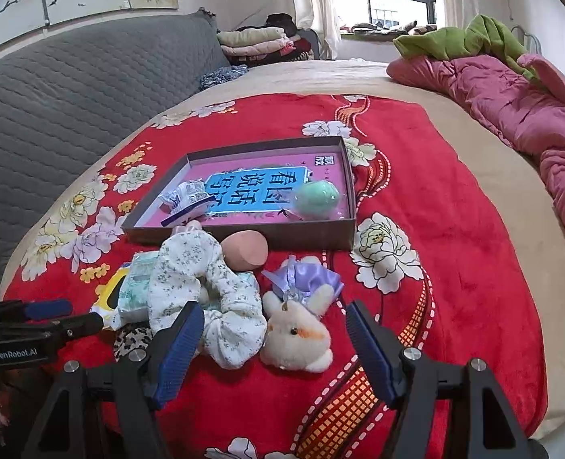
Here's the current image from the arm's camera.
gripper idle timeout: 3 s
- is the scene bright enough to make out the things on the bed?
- Yes, it's well lit and the items are easy to see.
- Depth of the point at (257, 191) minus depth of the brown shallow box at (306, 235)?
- 101 mm.
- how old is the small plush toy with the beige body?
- can't tell from a photo
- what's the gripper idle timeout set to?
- It's set to 3 s.
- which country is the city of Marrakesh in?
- Morocco
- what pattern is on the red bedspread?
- large flowers
